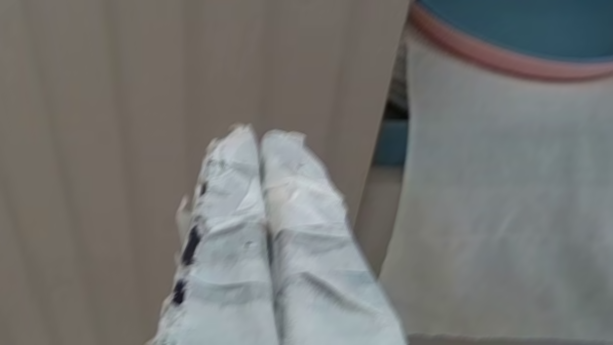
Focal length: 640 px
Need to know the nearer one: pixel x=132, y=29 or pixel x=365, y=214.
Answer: pixel x=132, y=29
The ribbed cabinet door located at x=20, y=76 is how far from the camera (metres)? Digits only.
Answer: 0.352
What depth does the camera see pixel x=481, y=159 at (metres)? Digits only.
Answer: 0.475
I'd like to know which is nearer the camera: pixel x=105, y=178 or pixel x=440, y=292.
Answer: pixel x=105, y=178
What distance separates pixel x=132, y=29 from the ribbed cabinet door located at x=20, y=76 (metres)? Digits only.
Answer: 0.076
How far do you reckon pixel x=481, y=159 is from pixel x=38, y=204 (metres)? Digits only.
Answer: 0.317
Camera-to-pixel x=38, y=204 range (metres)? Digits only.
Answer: 0.427
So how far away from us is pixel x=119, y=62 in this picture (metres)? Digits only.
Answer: 0.353
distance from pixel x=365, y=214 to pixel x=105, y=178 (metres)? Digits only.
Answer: 0.197
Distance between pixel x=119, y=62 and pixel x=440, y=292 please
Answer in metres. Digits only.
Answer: 0.344
